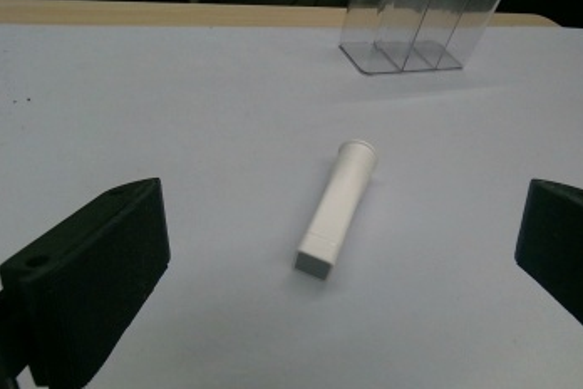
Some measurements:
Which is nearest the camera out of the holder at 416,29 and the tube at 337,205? The tube sits closer.
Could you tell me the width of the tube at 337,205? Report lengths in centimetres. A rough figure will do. 2 centimetres wide.
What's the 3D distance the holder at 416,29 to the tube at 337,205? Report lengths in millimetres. Straight line: 217 millimetres.
